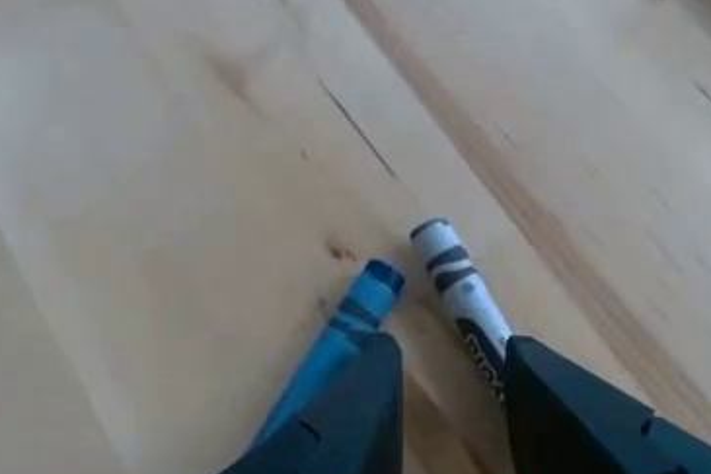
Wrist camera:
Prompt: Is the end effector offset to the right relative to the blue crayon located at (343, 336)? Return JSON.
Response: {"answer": true}

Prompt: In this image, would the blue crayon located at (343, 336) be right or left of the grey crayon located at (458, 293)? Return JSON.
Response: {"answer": "left"}

